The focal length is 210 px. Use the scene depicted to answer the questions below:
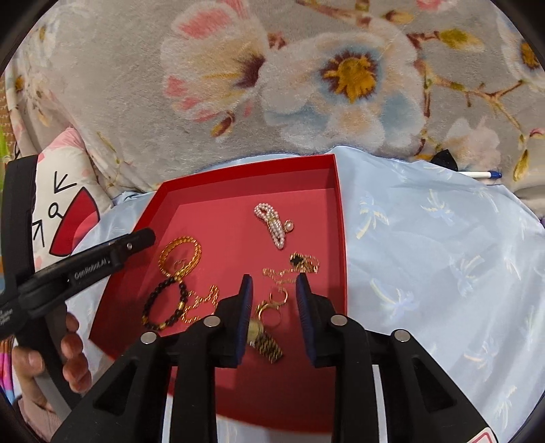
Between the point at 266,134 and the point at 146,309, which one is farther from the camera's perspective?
the point at 266,134

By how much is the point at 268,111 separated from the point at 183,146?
170 mm

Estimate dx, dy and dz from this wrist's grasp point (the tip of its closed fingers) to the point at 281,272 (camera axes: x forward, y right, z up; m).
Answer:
(0.065, 0.006, -0.004)

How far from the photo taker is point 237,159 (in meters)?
0.34

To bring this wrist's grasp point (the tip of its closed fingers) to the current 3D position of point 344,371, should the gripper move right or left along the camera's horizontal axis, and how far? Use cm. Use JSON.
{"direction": "right", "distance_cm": 2.1}

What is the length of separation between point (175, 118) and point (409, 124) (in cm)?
35.4

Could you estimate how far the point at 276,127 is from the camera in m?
0.28

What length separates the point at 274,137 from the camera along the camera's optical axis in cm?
29.5

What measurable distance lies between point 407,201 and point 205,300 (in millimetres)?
241

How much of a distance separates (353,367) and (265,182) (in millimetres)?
227

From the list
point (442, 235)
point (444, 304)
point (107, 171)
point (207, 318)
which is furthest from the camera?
point (107, 171)

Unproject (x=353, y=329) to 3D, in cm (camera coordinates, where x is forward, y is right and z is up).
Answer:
(7.0, 3.0, -3.8)

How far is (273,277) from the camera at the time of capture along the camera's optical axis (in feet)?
0.63

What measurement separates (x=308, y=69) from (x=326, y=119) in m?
0.08

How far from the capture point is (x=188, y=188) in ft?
0.92

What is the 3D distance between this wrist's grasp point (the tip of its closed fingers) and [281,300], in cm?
5.4

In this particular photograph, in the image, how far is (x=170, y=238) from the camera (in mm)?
267

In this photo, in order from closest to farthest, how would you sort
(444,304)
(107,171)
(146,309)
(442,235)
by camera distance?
(444,304), (442,235), (146,309), (107,171)

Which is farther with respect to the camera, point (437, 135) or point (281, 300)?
point (437, 135)

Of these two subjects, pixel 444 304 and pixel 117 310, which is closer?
pixel 444 304

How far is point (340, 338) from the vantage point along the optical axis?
0.228 ft

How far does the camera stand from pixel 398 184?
0.23 m

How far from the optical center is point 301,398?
12.0cm

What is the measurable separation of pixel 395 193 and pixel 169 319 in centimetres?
28.7

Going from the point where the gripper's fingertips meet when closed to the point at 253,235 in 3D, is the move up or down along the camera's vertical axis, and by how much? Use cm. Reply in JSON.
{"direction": "up", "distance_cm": 3.0}

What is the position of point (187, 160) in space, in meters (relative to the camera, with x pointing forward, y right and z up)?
(0.360, -0.162, 0.129)

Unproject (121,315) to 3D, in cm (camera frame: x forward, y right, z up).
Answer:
(18.6, -18.1, -10.3)
